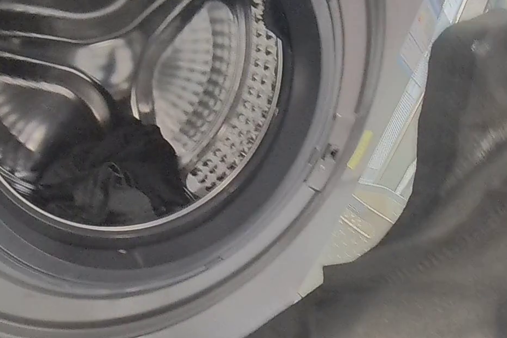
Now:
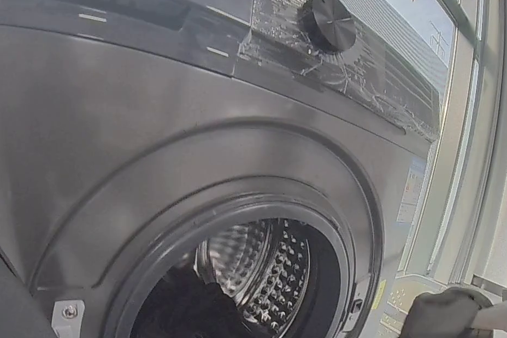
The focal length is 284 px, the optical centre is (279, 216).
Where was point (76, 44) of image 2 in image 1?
out of view
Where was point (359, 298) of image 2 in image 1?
[336, 143]
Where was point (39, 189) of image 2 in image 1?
out of view
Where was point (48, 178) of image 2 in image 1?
out of view
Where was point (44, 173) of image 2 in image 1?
out of view
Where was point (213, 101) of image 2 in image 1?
out of view
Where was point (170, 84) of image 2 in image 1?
out of view
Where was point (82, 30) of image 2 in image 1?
out of view
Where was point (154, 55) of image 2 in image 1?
out of view
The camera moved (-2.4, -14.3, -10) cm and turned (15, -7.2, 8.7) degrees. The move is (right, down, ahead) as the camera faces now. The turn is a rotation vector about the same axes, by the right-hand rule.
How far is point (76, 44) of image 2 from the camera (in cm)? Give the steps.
Same point in image 1: out of view, so can't triangulate
Depth ≈ 13.3 cm
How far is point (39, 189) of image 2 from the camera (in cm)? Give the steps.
Same point in image 1: out of view, so can't triangulate
Depth ≈ 14.6 cm
